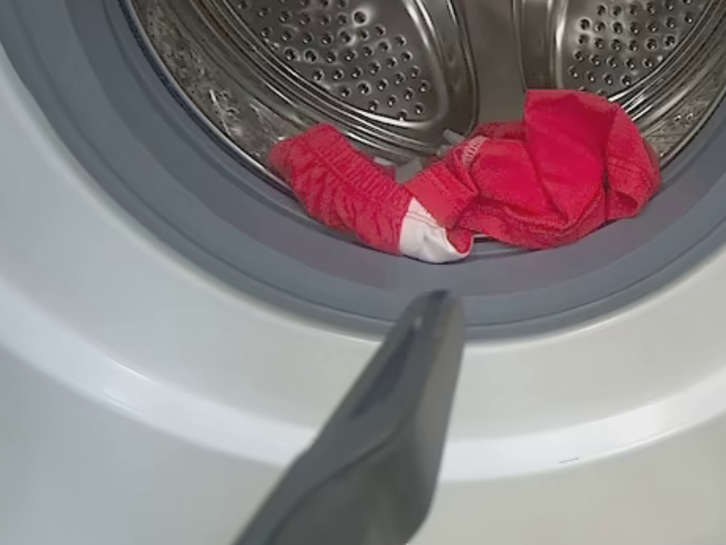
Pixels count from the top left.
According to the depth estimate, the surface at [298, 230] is 15.6 inches from the camera.
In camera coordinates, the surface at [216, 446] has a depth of 16.3 inches.
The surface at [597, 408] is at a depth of 15.7 inches.
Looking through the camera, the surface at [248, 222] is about 14.9 inches away.
